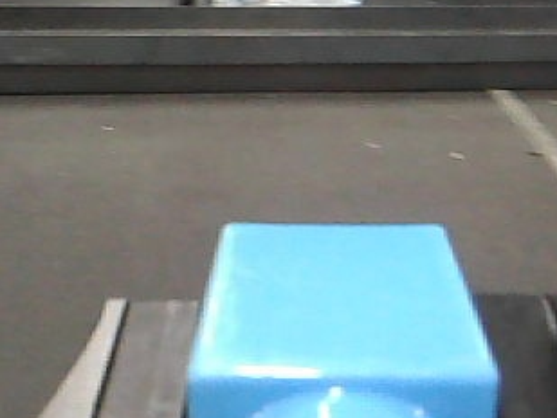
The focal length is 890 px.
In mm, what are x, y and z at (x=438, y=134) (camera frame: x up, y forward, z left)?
(84, 1007, -181)

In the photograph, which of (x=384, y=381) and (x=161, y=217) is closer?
(x=384, y=381)

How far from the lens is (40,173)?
91.4cm

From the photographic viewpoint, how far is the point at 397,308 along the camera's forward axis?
9.6 cm

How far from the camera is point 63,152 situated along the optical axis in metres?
0.957

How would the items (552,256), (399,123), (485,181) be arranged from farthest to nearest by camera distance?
(399,123)
(485,181)
(552,256)

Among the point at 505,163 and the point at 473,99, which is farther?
the point at 473,99

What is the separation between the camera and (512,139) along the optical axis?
3.264 feet

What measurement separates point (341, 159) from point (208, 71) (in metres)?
0.223

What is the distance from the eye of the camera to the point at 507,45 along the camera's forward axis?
108.3 centimetres

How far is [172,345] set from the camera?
105 millimetres

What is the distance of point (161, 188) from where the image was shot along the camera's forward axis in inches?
34.74

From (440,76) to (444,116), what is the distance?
2.58 inches

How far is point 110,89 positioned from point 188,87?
92 millimetres

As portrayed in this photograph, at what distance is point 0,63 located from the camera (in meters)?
1.051

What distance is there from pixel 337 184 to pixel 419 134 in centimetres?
16.3

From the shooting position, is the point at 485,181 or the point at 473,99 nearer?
the point at 485,181

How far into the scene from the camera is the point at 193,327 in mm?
106

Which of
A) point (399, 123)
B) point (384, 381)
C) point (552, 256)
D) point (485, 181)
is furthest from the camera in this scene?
point (399, 123)

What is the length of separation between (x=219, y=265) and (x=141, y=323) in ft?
0.040

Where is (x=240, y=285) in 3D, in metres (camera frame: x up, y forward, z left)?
(-0.008, 0.100, 0.004)

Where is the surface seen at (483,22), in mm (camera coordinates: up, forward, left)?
(276, 1300, -303)

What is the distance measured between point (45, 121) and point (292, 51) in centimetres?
29.2
